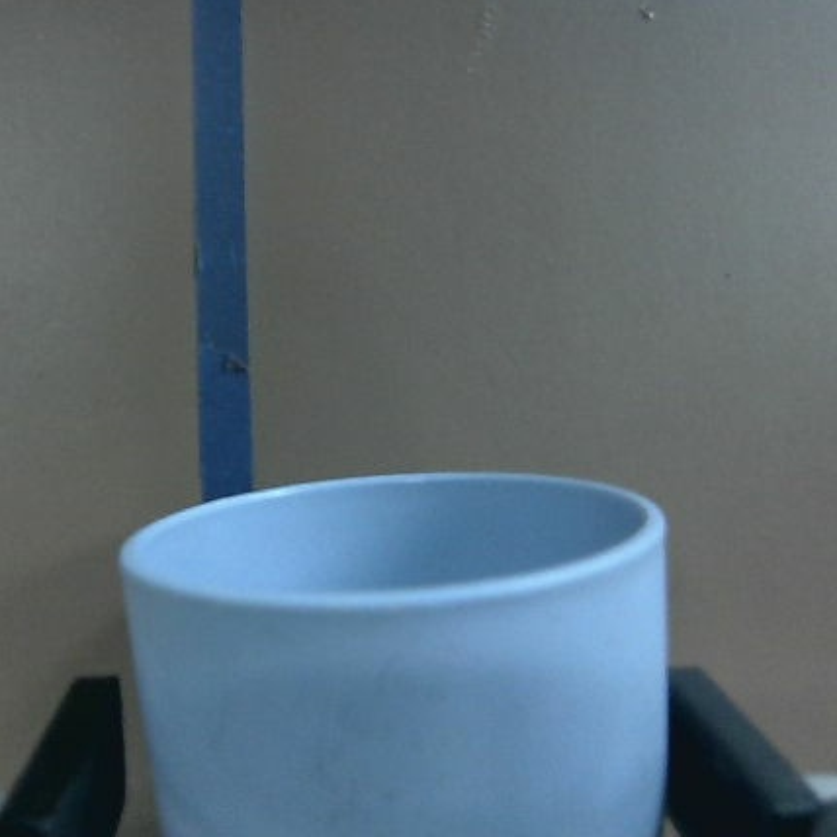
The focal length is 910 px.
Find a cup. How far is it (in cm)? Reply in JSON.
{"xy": [386, 656], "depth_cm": 11.5}
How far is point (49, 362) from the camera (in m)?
0.17
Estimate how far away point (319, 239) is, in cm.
18.0
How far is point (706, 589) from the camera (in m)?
0.19
